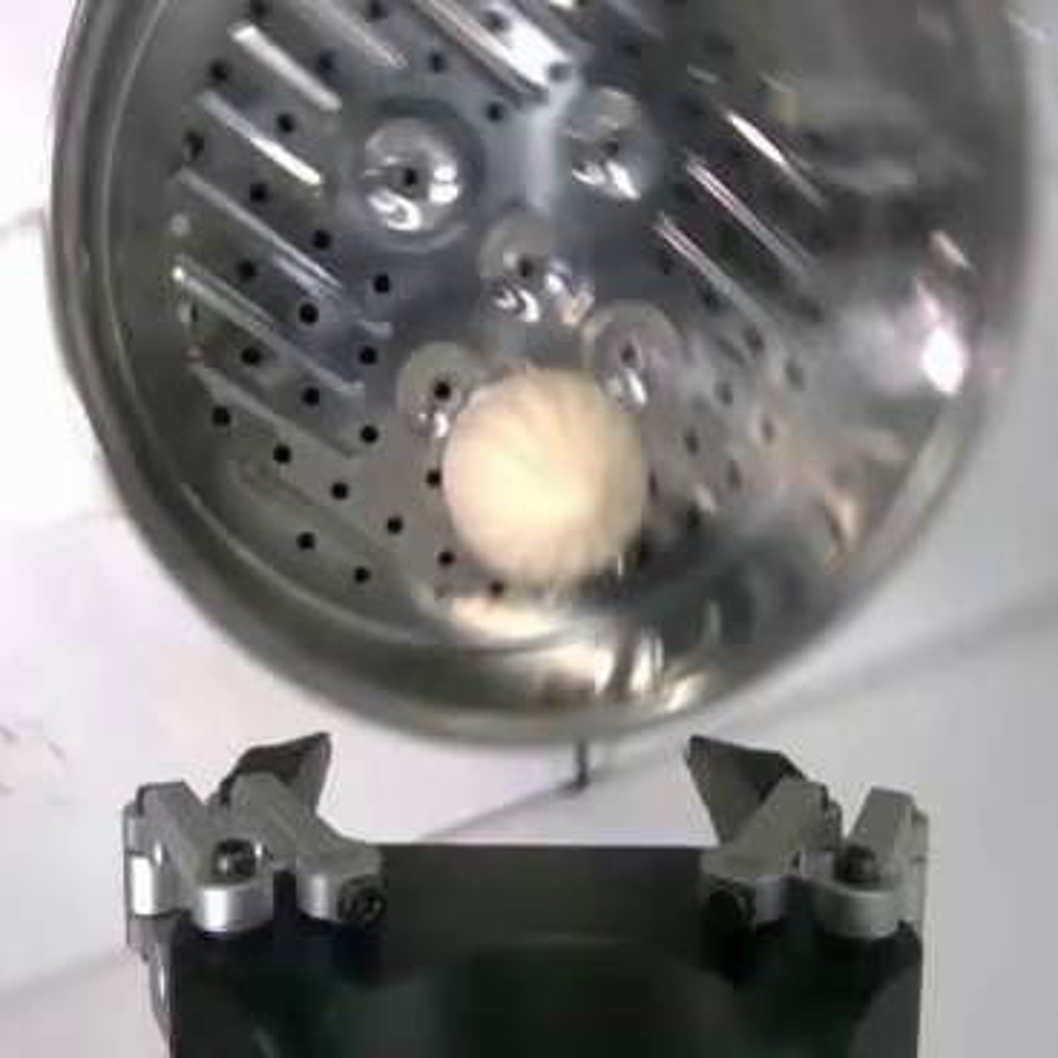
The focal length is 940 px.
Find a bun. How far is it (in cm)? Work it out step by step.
Location: (539, 475)
Edges: (495, 379), (594, 577)
Size in the image = sqrt((594 - 495)**2 + (577 - 379)**2) = 221 px
Real size ~ 8.4 cm
Depth = focal length * real size / size in the image = 940 * 8.4 / 221 = 35.7 cm
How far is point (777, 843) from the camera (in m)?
0.160
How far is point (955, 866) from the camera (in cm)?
42.6
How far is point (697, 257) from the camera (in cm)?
37.5
